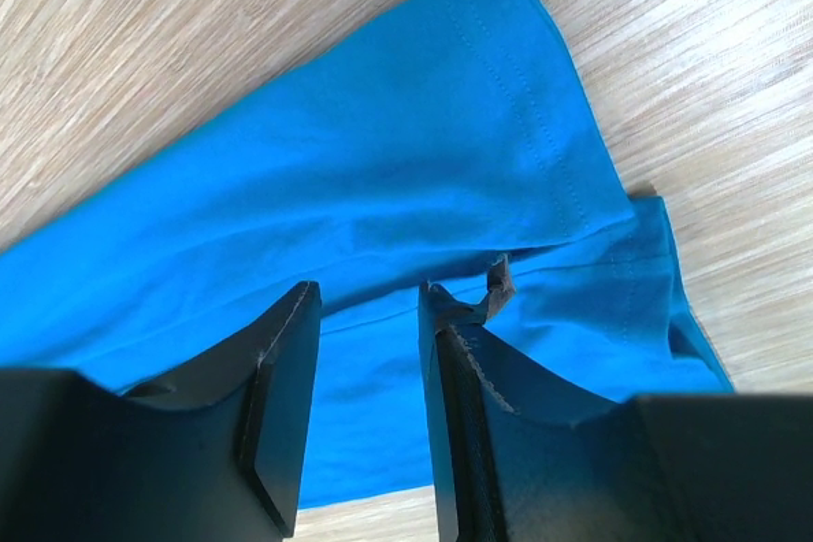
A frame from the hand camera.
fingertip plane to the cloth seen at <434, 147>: 6.5 centimetres
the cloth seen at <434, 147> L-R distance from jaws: 2.3 centimetres to the right
